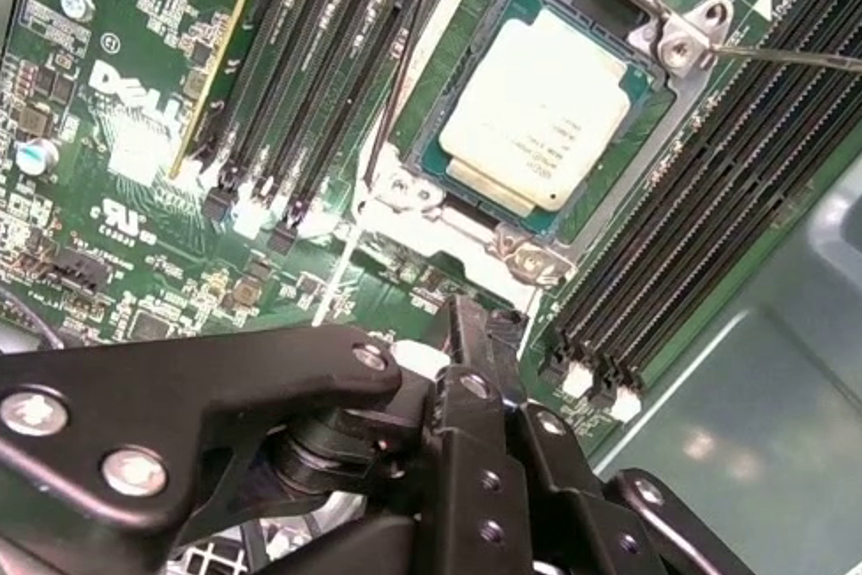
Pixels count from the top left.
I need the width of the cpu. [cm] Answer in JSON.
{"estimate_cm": 4.2}
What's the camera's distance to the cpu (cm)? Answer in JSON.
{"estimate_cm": 19.0}
